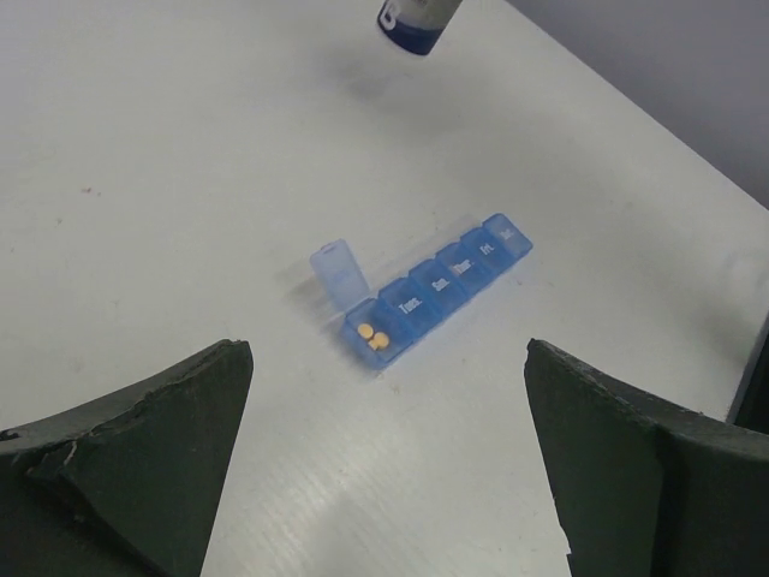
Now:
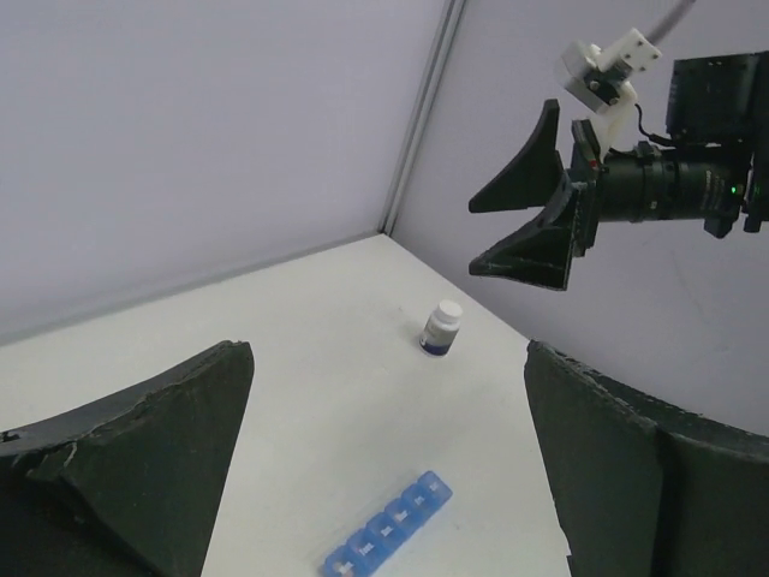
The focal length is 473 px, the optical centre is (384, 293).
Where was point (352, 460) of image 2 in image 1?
[381, 195]
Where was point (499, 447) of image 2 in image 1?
[586, 202]
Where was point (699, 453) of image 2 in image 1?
on the gripper
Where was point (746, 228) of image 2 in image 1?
out of view
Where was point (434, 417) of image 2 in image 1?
[496, 156]
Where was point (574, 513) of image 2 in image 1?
on the gripper
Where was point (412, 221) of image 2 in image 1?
out of view
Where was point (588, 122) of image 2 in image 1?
out of view
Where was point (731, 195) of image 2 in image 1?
out of view
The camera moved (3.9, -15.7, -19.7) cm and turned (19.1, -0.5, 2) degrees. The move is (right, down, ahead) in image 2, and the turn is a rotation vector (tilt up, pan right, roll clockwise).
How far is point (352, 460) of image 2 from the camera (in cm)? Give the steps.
Same point in image 1: (381, 195)
Lens distortion: small
Corrected for the turn = (381, 195) rotated by (-19.1, 0.5, -2) degrees = (385, 354)
Parallax in y = 354 - 460 = -106 px
Pixels from centre = 354 - 293 = 61 px
Depth = (focal length * move down - pixels from centre * move ahead) / parallax = (473 * (-15.7) - 61 * (-19.7)) / (-106) = (-7426.1 - (-1201.7)) / (-106) = -6224.4 / (-106) = 58.7 cm
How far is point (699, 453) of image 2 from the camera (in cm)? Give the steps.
Same point in image 1: it moves with the camera, so can't triangulate
Estimated depth: about 6.5 cm
